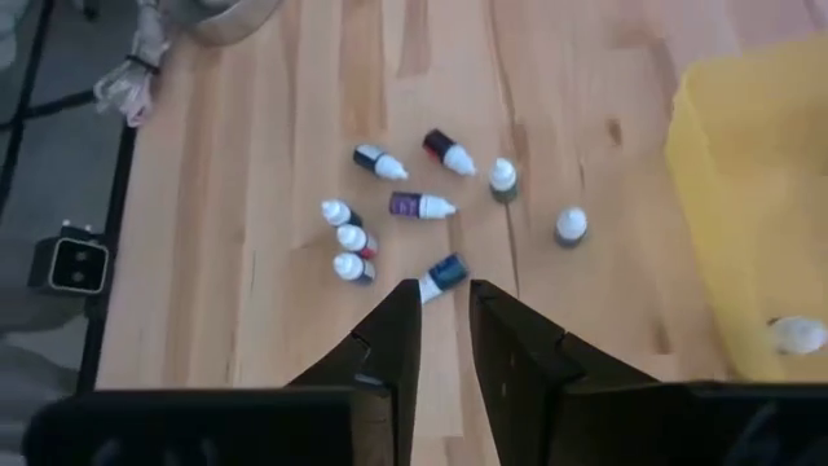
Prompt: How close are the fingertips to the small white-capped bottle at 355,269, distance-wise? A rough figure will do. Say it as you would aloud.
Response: one hundred eighty-seven millimetres

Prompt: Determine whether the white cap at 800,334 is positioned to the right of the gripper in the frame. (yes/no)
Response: yes

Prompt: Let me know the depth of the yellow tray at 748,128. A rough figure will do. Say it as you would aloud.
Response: two hundred seventy-seven millimetres

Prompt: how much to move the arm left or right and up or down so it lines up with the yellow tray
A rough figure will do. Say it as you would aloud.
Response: right two hundred fourteen millimetres, then up twenty-two millimetres

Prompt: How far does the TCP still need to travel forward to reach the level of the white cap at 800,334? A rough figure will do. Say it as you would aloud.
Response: eighty-one millimetres

